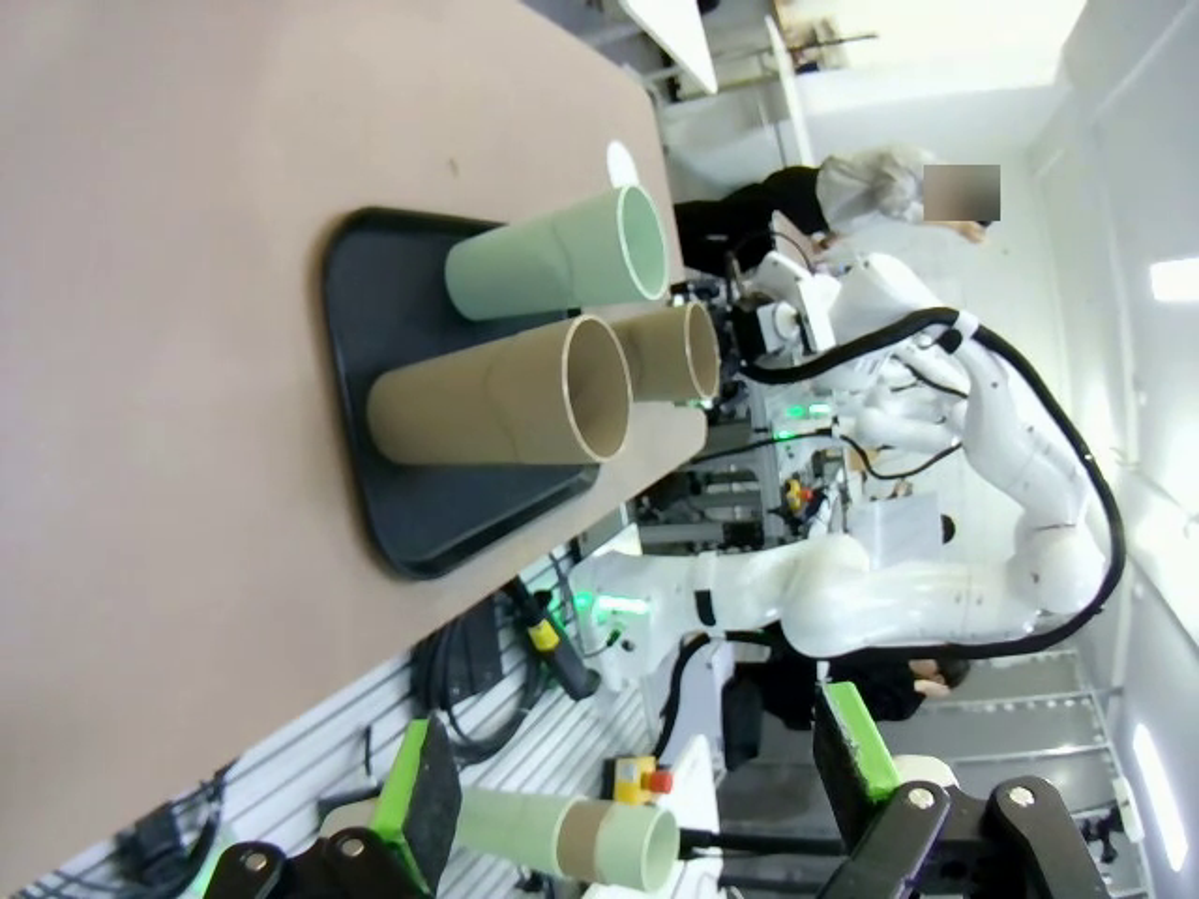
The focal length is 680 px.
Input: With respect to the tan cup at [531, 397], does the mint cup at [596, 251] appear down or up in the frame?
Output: Up
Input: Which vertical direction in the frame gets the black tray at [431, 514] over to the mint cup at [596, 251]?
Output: Up
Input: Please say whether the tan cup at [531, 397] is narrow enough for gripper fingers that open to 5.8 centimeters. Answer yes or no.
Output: No
